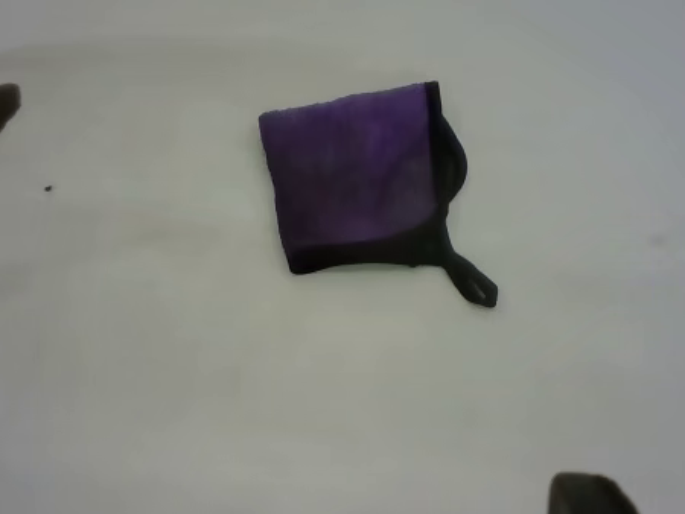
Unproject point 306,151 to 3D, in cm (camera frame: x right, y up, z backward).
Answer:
(-2.2, 6.6, -57.6)

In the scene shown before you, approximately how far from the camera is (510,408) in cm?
50.8

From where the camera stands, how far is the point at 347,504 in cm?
47.6

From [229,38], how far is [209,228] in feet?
0.503

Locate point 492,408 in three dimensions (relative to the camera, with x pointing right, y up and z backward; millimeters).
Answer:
(82, -83, -508)

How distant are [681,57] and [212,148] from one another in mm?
323

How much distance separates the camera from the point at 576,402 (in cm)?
51.2

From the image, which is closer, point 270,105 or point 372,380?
point 372,380

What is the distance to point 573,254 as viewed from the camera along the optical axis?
56.1cm

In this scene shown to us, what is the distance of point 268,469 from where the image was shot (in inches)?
19.03

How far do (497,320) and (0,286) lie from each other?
0.287 metres

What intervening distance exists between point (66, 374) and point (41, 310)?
0.044m

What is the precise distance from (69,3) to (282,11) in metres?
0.147

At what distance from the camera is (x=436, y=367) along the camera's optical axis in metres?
0.518

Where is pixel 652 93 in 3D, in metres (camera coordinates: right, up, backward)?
(0.204, 0.108, -0.627)

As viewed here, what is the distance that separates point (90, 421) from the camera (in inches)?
19.34

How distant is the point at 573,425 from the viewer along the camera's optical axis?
0.505 metres

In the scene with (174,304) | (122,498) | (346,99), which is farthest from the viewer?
(346,99)

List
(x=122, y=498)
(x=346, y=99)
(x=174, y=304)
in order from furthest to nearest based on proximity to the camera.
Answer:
1. (x=346, y=99)
2. (x=174, y=304)
3. (x=122, y=498)

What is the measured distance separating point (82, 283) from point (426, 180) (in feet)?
0.704

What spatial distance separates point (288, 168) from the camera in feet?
1.875

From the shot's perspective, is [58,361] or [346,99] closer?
[58,361]
